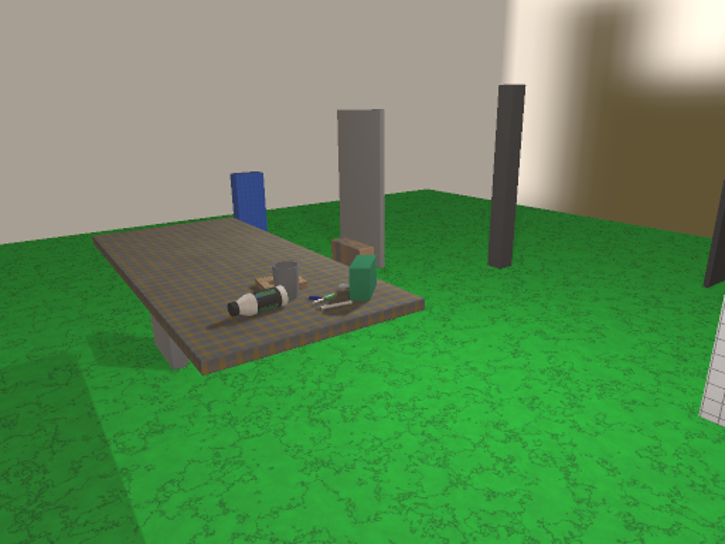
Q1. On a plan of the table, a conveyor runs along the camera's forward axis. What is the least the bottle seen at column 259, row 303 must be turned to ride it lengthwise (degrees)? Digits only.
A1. 49

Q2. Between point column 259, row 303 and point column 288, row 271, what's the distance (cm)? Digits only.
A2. 11

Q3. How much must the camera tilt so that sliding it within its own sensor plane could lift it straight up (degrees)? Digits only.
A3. 18

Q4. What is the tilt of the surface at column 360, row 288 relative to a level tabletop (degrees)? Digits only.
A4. 90

